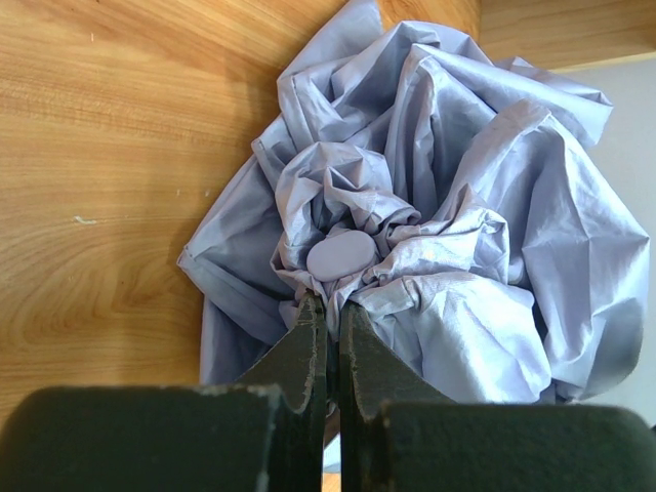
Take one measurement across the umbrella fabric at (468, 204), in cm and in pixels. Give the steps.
Actual size ≈ 15.7 cm
Edges: (227, 187), (632, 216)
Apparent size = √((632 - 227)² + (216 - 187)²) = 406 px
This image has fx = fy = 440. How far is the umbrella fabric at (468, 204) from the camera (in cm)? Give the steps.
Distance = focal length × actual size / apparent size = 440 × 15.7 / 406 = 17.0 cm
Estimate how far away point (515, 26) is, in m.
0.583
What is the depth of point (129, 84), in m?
0.148
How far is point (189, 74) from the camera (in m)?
0.170
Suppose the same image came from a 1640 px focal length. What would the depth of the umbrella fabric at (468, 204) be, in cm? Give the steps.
Distance = focal length × actual size / apparent size = 1640 × 15.7 / 406 = 63.4 cm
